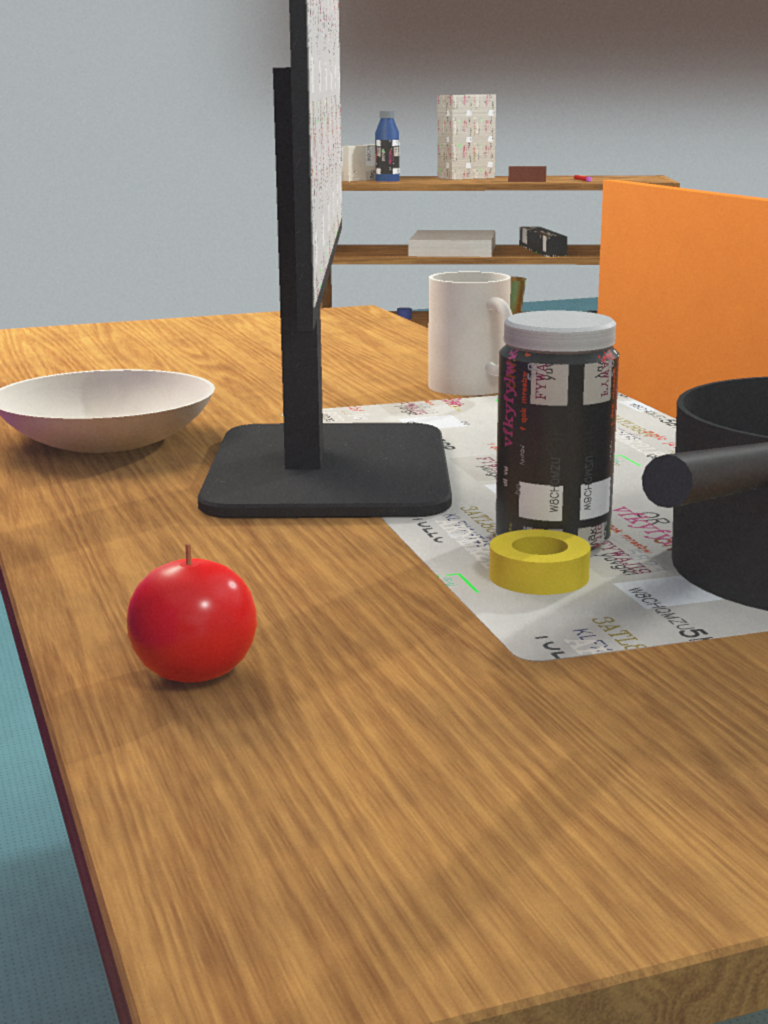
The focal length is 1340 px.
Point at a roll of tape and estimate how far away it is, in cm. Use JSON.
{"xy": [539, 562], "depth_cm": 73.5}
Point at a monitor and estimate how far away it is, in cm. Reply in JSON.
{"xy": [348, 451], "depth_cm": 99.2}
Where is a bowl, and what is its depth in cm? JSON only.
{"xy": [104, 402], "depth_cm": 112.7}
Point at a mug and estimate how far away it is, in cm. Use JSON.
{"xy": [466, 331], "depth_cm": 119.4}
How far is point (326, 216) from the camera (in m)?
0.845
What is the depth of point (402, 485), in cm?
90.8
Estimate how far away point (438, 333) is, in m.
1.208
